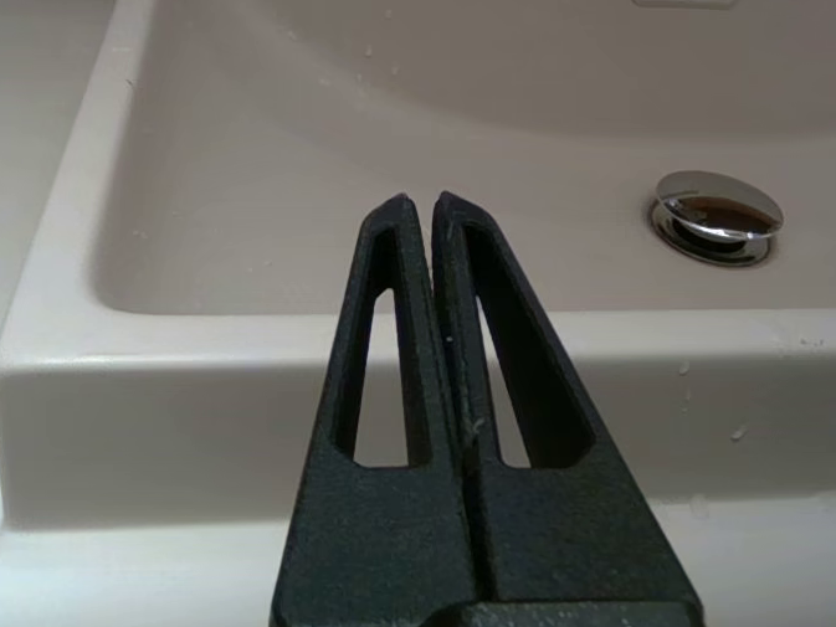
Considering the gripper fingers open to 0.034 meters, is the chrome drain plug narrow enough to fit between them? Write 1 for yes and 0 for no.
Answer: 0
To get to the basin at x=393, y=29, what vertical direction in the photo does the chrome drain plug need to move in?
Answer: Up
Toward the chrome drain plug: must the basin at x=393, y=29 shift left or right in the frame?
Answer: Right
